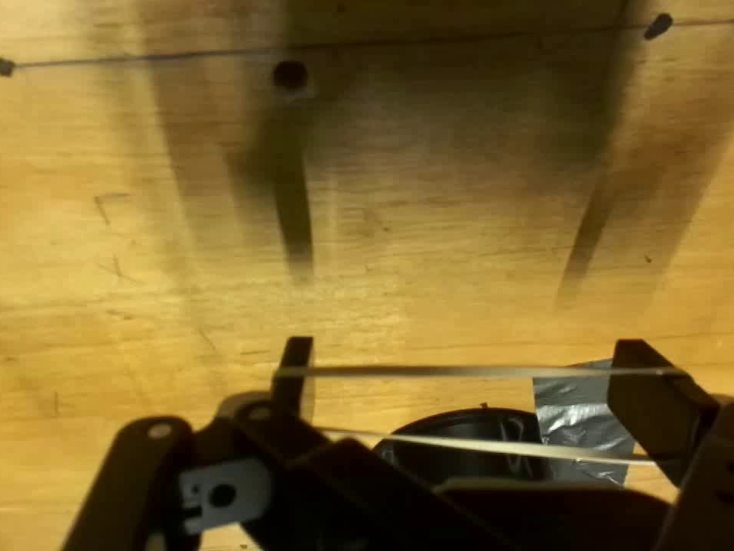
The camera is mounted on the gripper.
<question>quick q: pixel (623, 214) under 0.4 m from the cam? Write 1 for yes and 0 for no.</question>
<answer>1</answer>
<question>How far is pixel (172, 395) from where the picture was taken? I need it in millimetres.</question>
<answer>It's 239 mm away.</answer>
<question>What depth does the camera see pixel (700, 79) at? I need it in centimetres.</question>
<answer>Maybe 15.2 cm.</answer>
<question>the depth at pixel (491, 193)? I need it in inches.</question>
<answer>Its depth is about 6.9 in.</answer>
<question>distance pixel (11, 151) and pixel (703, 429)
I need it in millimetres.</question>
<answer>roughly 187 mm</answer>
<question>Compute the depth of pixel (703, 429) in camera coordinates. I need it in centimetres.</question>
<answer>Its depth is about 12.2 cm.</answer>
